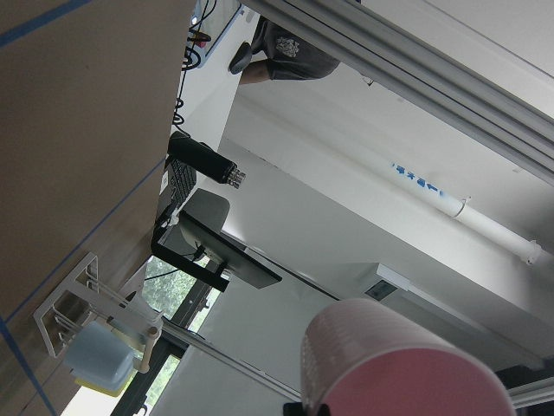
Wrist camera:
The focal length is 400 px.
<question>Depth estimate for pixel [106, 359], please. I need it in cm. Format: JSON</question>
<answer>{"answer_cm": 61.5}</answer>
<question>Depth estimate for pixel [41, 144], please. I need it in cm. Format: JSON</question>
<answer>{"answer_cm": 40.9}</answer>
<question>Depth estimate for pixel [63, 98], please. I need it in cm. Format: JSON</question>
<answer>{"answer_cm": 40.1}</answer>
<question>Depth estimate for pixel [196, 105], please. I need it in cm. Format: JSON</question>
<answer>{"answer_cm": 114.4}</answer>
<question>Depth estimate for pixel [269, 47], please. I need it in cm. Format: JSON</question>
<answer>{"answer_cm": 159.2}</answer>
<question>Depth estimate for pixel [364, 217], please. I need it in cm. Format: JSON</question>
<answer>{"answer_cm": 245.3}</answer>
